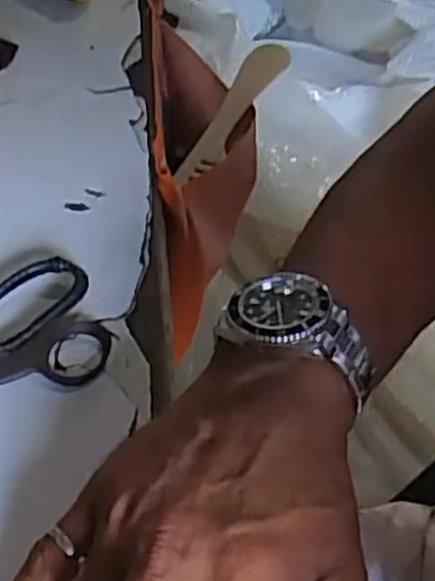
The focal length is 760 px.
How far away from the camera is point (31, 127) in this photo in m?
0.45

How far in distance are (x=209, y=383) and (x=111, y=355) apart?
76 millimetres

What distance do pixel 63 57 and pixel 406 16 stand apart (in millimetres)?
1038

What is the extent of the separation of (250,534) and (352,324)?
10.1 centimetres

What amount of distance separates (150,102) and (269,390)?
25.9 cm

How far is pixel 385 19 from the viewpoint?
1.45 m

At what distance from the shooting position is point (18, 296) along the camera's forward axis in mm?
370

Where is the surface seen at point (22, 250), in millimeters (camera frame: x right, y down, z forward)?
(-101, -20, 391)

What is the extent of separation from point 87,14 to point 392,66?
3.163ft

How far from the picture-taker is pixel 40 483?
0.31 m

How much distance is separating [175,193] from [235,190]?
0.09 m

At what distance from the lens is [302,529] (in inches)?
9.72

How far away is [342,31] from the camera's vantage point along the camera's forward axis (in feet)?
4.92

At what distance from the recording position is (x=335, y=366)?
0.954ft

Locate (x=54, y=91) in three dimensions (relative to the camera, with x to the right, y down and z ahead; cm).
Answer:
(-10.0, -12.0, 47.4)

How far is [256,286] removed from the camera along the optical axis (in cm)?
30.7

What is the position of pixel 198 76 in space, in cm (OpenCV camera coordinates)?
(-1.6, -15.8, 59.7)

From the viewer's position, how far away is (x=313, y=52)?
5.066 feet
